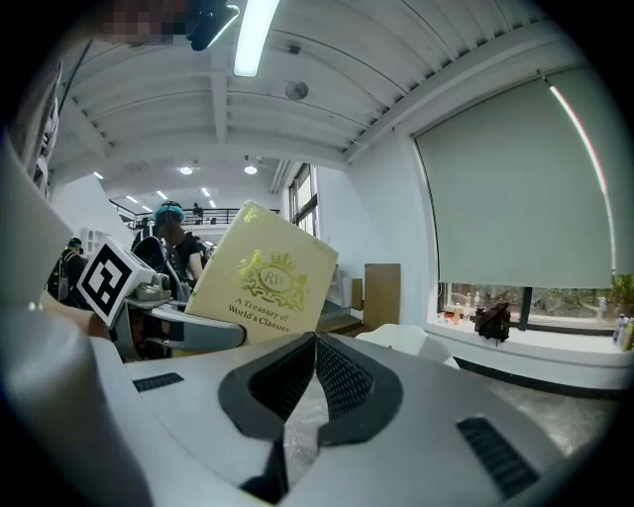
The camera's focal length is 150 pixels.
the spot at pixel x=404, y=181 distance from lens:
5.0 feet
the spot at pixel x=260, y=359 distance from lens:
0.2 feet
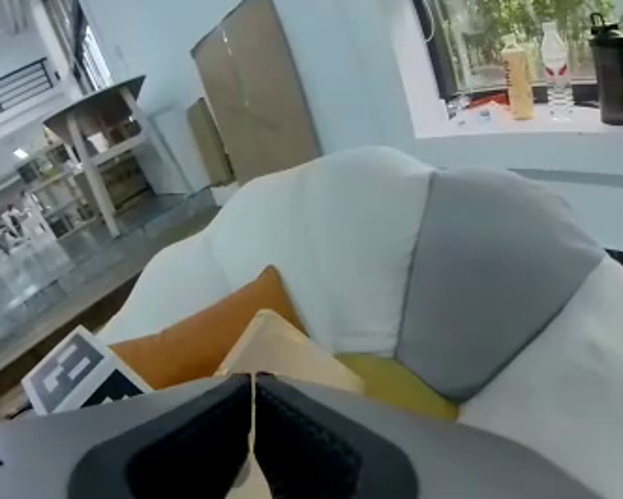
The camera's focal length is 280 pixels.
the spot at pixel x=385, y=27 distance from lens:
2.0 feet
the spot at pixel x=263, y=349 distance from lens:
1.0 feet
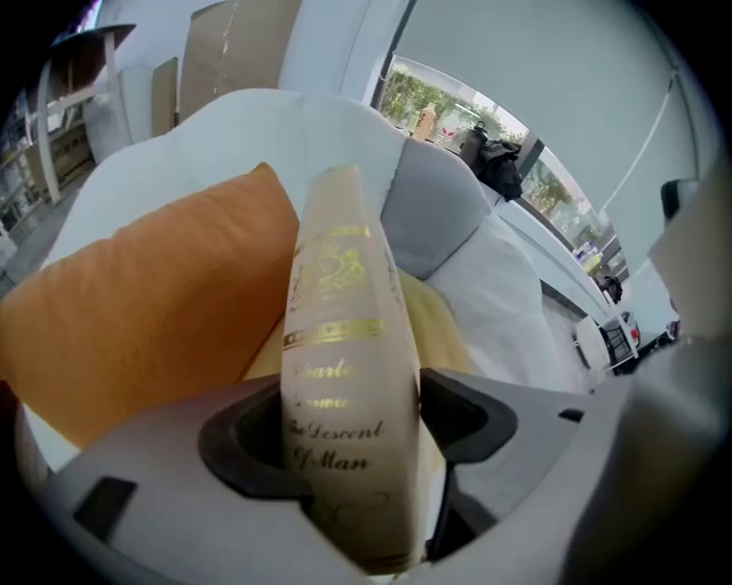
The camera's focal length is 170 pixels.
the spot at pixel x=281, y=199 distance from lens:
0.7 feet
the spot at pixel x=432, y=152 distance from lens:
1.0 feet
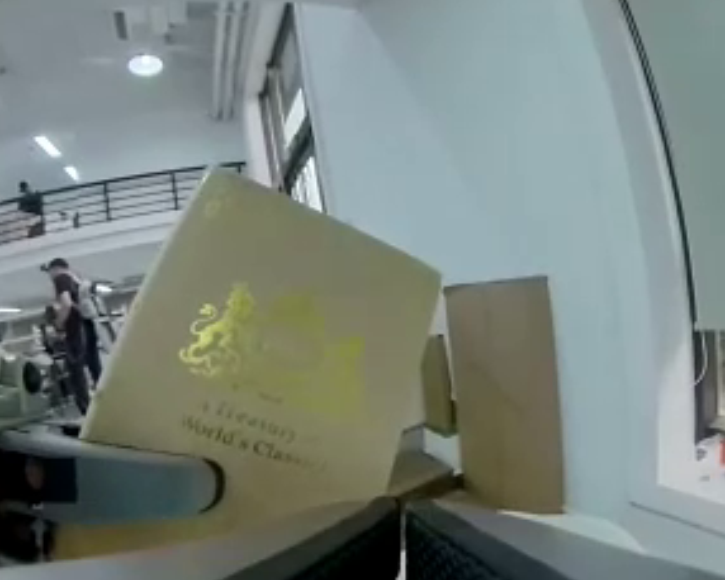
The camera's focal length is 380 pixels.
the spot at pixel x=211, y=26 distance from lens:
16.8 feet
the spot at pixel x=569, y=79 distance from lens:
3.1 feet
